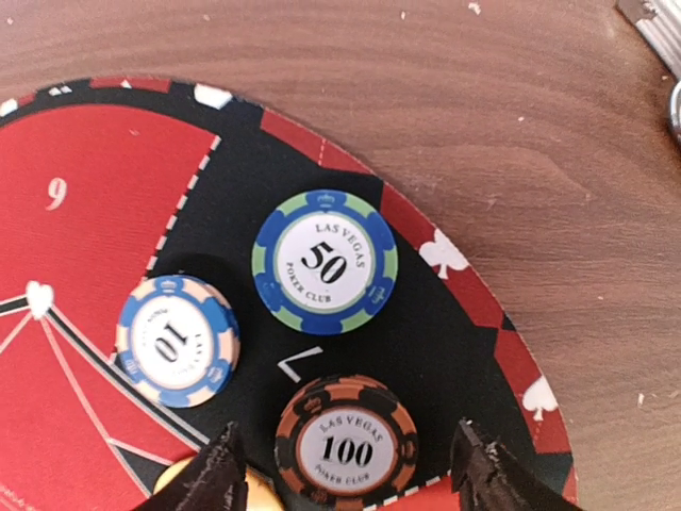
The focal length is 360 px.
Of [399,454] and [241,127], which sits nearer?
[399,454]

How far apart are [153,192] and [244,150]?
0.035m

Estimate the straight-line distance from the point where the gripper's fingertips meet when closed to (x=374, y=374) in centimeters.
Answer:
2.3

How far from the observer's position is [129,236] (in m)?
0.110

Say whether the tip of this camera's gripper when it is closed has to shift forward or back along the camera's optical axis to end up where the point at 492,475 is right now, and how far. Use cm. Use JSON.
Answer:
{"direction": "back", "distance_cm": 2.6}

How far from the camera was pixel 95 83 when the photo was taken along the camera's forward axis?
4.62 inches

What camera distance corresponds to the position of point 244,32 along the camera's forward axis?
4.73 inches

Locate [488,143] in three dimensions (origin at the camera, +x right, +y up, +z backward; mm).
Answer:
(49, 37, -113)

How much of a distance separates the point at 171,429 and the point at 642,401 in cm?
17.7

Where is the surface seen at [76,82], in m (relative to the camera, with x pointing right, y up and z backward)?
(-0.121, 0.076, -0.118)

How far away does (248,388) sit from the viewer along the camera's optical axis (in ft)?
0.340

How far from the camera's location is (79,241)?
4.33 inches

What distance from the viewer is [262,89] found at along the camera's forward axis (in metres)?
0.117

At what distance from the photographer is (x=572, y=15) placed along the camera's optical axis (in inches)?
4.74

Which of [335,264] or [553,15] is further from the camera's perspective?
[553,15]

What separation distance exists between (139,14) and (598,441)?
266mm

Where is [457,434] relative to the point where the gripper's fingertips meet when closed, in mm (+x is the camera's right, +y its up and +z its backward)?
(31, 1, -1)

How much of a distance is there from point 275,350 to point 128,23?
15.9 cm

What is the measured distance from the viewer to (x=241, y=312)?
0.106 m

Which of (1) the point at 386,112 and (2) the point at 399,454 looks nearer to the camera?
(2) the point at 399,454

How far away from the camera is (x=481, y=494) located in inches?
2.85

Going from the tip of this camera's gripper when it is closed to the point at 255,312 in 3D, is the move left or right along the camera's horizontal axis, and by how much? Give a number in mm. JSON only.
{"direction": "left", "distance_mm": 29}

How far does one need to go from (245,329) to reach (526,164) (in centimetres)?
10.8

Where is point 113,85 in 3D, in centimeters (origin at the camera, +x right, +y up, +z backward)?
(-9.6, 6.9, -11.6)

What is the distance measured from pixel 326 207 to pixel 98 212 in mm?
86
